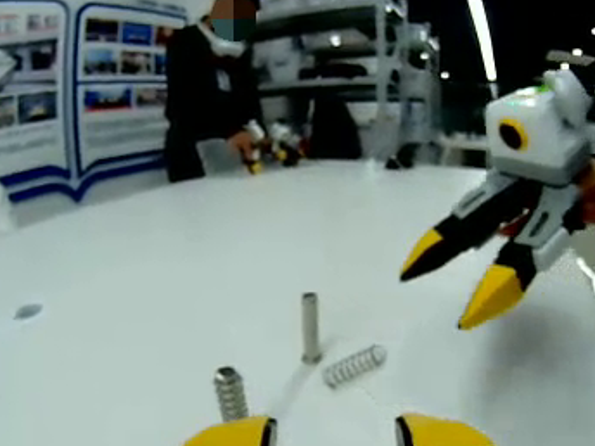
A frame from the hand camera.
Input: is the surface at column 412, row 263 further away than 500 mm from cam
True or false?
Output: false
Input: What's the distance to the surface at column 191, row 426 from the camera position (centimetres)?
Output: 20.7 cm
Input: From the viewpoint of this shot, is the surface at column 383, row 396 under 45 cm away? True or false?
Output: true
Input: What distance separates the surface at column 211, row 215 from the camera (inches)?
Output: 30.4 in
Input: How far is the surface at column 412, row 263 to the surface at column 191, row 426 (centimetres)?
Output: 20.5 cm
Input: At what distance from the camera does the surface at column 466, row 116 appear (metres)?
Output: 5.128 m
